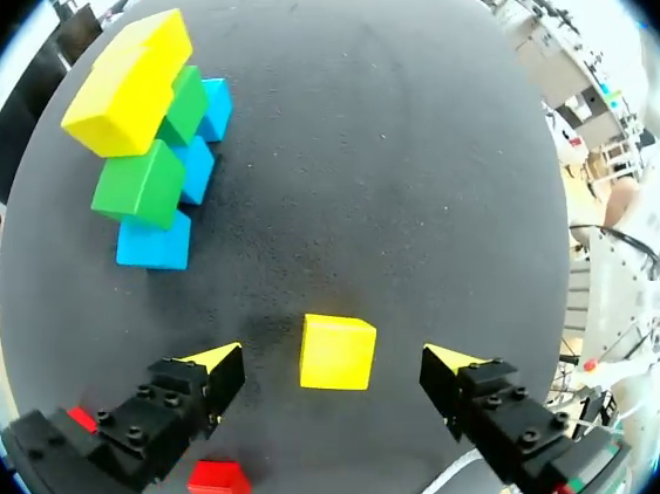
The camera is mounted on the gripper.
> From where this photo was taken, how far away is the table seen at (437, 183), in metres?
0.152 m or so.
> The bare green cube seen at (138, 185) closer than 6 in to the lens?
yes
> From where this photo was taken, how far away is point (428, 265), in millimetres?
142 mm, roughly.
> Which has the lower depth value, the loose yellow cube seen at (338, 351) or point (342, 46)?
The loose yellow cube seen at (338, 351) is closest.
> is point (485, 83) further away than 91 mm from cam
yes
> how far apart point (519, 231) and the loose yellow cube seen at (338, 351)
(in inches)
I get 7.0 in.
